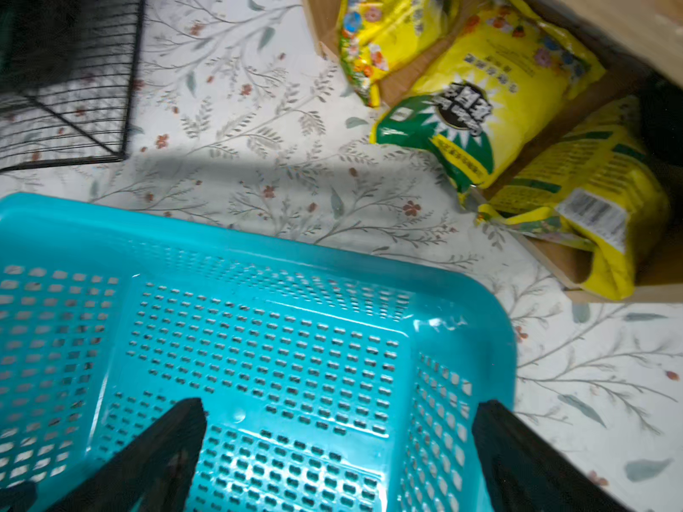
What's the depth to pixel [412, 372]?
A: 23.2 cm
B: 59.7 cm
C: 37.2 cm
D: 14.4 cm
A

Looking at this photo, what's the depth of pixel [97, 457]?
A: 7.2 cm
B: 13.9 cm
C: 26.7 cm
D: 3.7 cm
C

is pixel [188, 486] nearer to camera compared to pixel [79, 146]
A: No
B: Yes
B

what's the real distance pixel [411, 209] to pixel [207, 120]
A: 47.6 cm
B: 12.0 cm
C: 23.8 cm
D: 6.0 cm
C

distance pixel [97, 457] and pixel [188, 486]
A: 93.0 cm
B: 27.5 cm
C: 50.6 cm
B

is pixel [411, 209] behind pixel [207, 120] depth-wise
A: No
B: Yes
A

